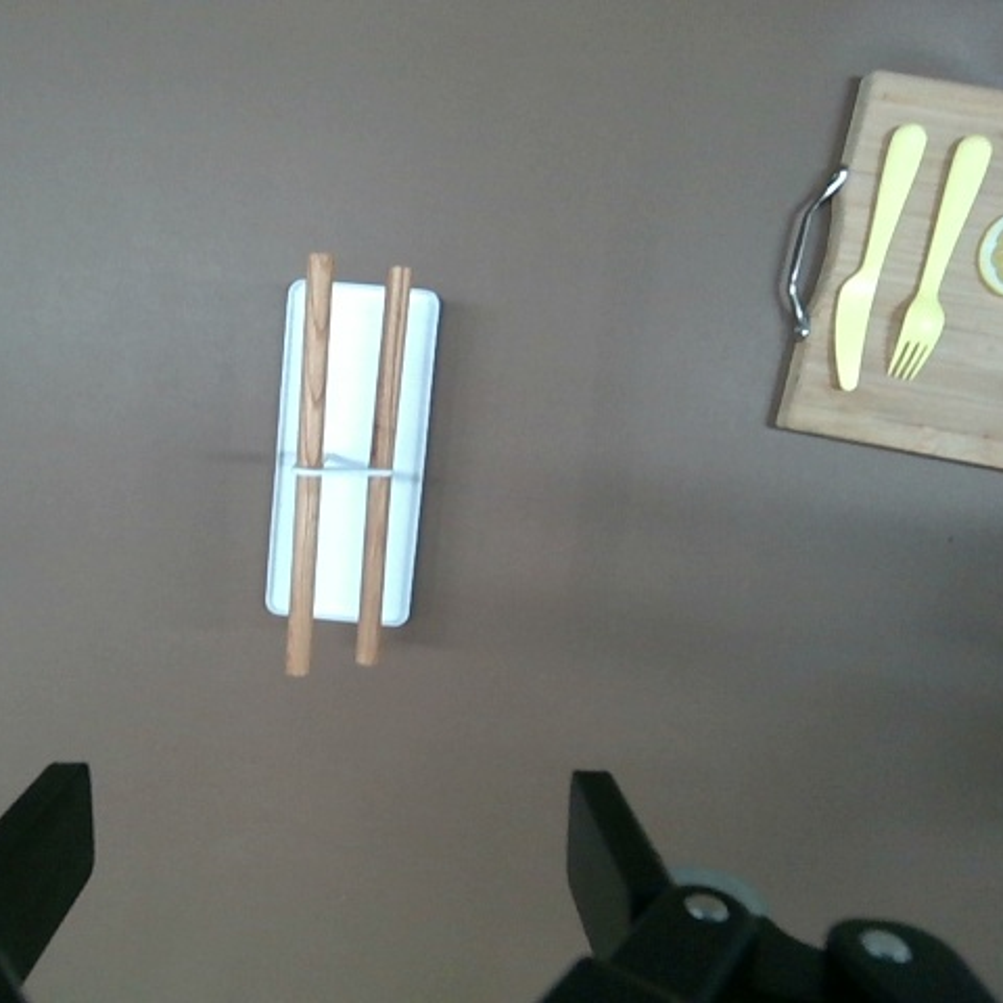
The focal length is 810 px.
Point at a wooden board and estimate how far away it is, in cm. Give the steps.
Position in the image: (972, 408)
Opposite edges: (909, 449), (976, 88)
Span in the image = sqrt((976 - 909)^2 + (449 - 88)^2) = 367 px
Actual span: about 23.9 cm
Depth = focal length * actual span / span in the image = 810 * 23.9 / 367 = 52.7 cm
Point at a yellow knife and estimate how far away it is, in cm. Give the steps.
Position in the image: (907, 141)
Opposite edges: (838, 373), (909, 124)
Span in the image = sqrt((909 - 838)^2 + (373 - 124)^2) = 259 px
Actual span: about 16.6 cm
Depth = focal length * actual span / span in the image = 810 * 16.6 / 259 = 51.9 cm
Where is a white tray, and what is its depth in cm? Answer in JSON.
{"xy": [356, 304], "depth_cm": 55.7}
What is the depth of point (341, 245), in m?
0.565
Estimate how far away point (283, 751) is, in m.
0.619
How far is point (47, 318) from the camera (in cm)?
57.8
